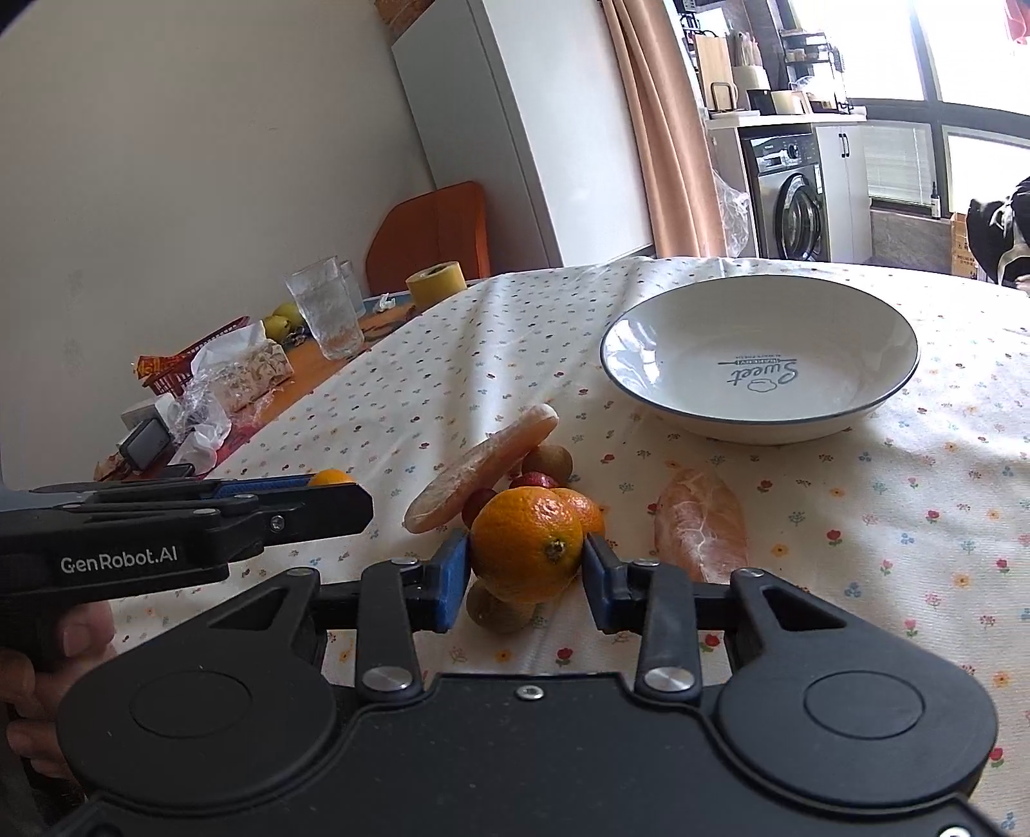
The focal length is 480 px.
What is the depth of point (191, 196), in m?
0.965
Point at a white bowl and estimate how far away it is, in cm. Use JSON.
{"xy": [618, 367], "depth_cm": 28.3}
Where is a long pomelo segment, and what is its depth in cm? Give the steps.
Position in the image: (482, 477)
Edges: (406, 529), (552, 407)
Apparent span = √((552 − 406)² + (529 − 407)²) = 190 px
Actual span ≈ 9.3 cm
Depth = focal length × actual span / apparent span = 480 × 9.3 / 190 = 23.5 cm
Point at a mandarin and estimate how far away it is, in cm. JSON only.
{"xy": [527, 544], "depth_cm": 12.3}
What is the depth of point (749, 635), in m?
0.068
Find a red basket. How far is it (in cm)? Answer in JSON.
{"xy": [170, 380], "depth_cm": 62.5}
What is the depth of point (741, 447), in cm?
24.1
